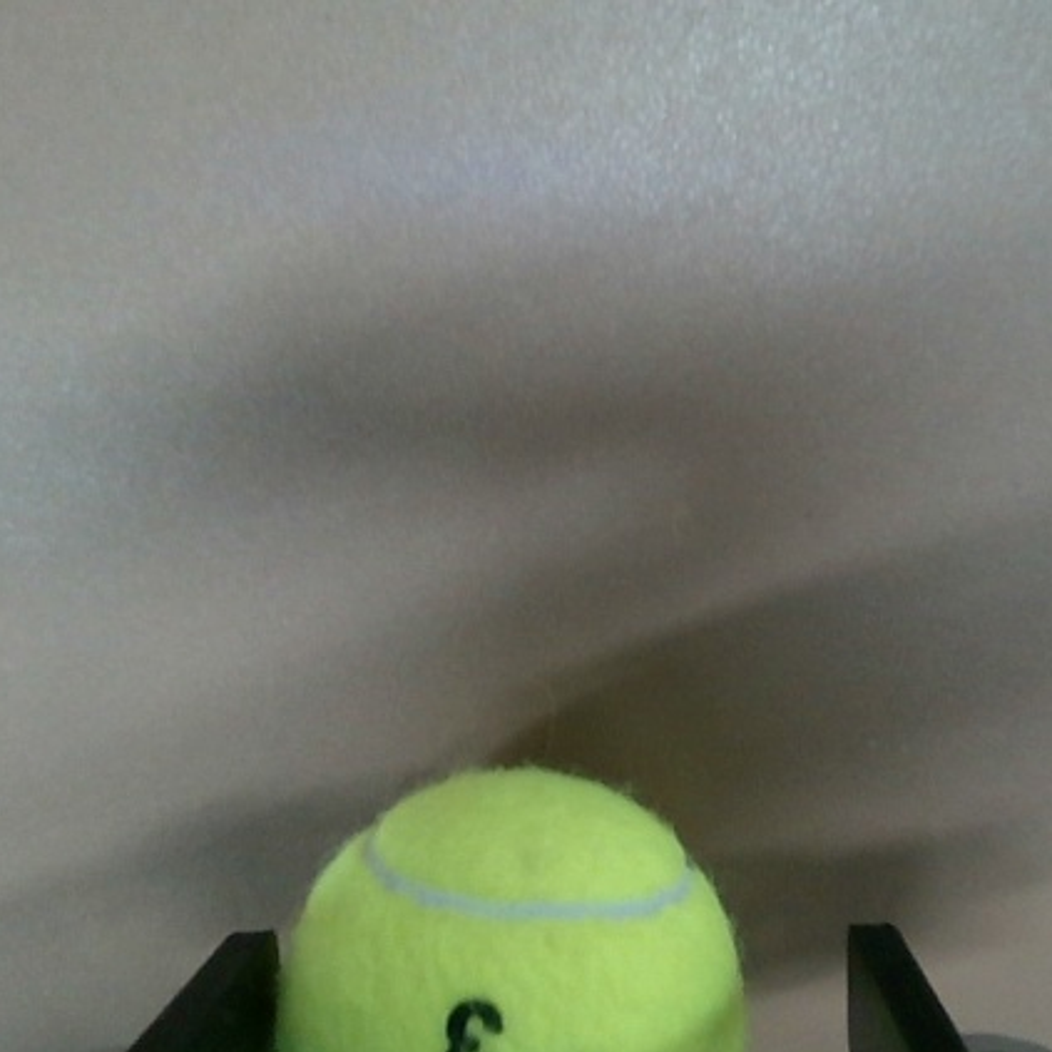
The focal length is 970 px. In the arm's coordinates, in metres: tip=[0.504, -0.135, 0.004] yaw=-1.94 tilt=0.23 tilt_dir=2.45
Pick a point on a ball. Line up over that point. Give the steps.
Ball: at (513, 983)
Going straight down, the gripper lands at: (574, 908)
Offset right in the image ≈ -0.001 m
Offset up in the image ≈ 0.027 m (as if seen from straight overhead; perspective puts the point's pixel below the landing spot)
Image right, in the arm's axes = (cos(yaw), sin(yaw)) = (cos(-1.94), sin(-1.94)) = (-0.361, -0.933)
Image up, in the arm's axes = (-sin(yaw), cos(yaw)) = (0.933, -0.361)
Move = offset right · image right + offset up · image up = -0.001 · (-0.361, -0.933) + 0.027 · (0.933, -0.361) = (0.026, -0.009) m
Target = tip + move = (0.504, -0.135) + (0.026, -0.009) = (0.530, -0.144) m
Distance to move = √(0.026² + (-0.009)²) = 0.028 m
Lined up to begin with (within 0.02 m)? 0.028 ≥ 0.02, so no
